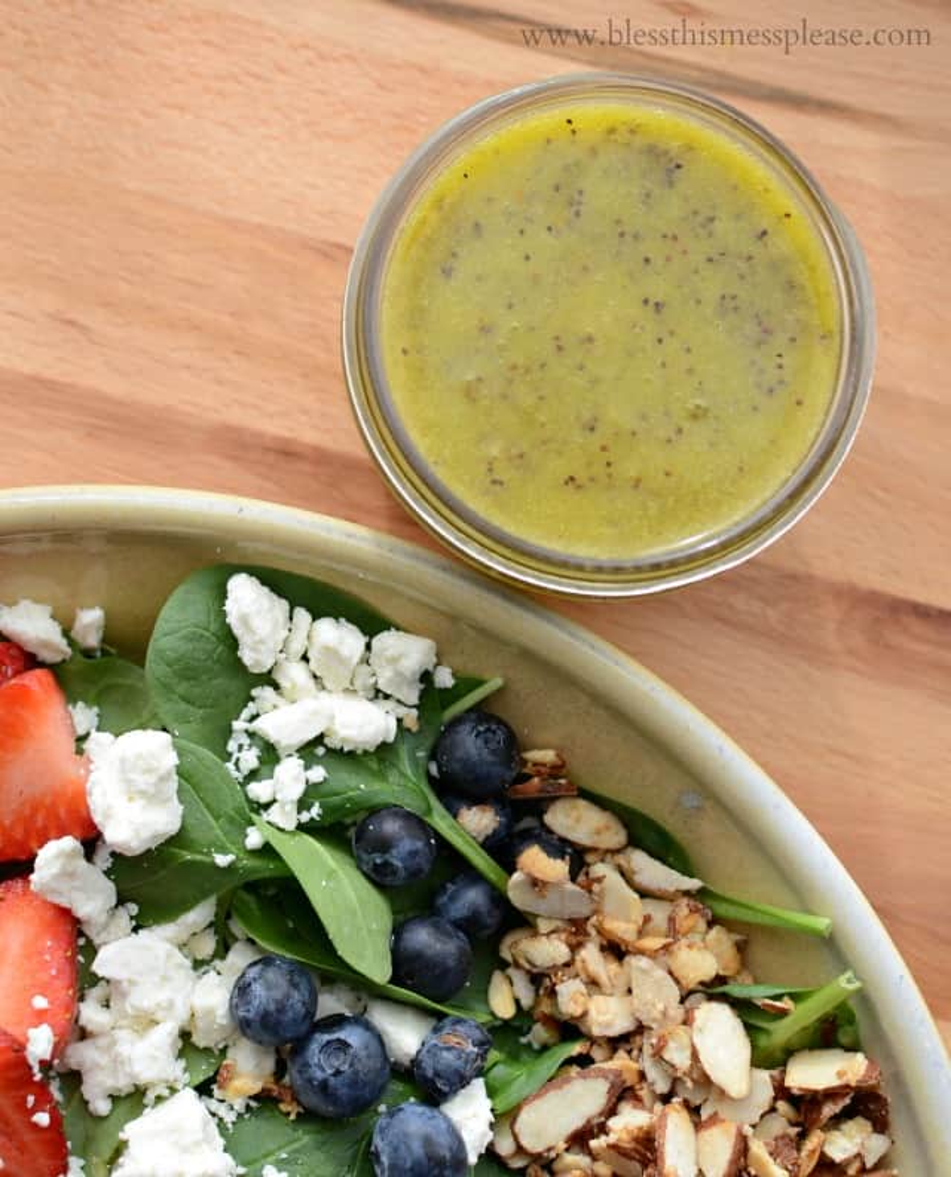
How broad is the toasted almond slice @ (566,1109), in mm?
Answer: Looks like 8 millimetres.
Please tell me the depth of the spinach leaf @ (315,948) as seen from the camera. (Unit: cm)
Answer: Roughly 35.2 centimetres from the viewpoint.
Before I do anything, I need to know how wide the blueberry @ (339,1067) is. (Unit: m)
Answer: Maybe 0.015 metres.
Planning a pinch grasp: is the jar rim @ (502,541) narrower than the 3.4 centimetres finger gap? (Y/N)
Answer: N
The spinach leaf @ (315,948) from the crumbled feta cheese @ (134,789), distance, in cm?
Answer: The distance is about 3.7 centimetres.
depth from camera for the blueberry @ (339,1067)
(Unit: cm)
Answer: Depth: 34.0 centimetres.
